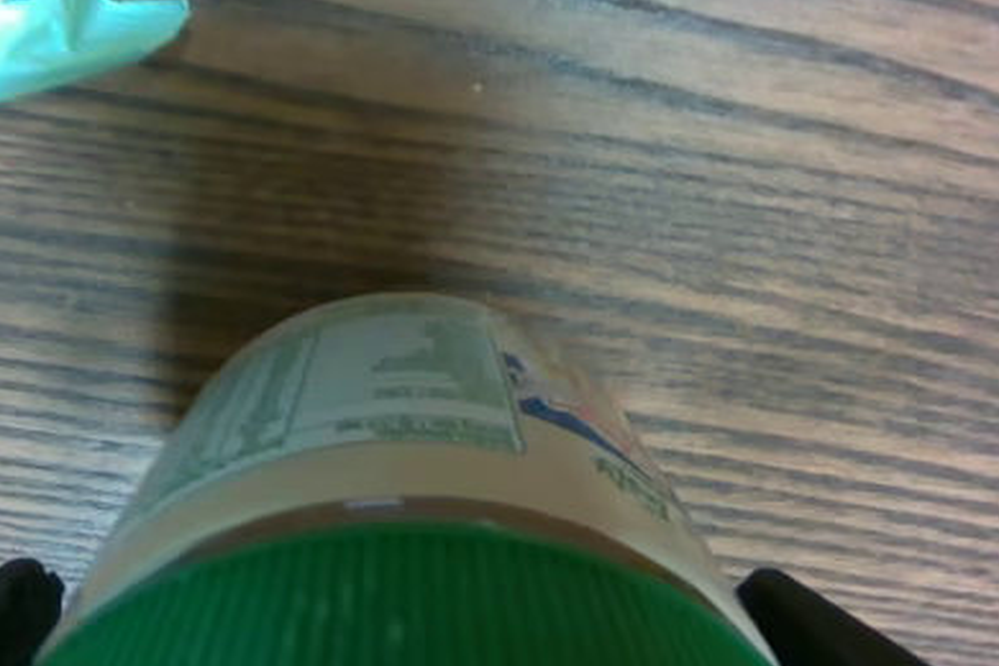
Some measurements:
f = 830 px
Is the green-lidded jar within reach for the gripper fingertips if they can only go 10 cm in a straight line? Reply YES or NO. YES
Hey, how would you shift the ribbed green lid at (359, 644) so it ends up where the green-lidded jar at (406, 585) is? Use the camera's left/right, up/down and forward/back. I need it in centimeters. 0.3 cm to the right; 0.3 cm up; 0.4 cm forward
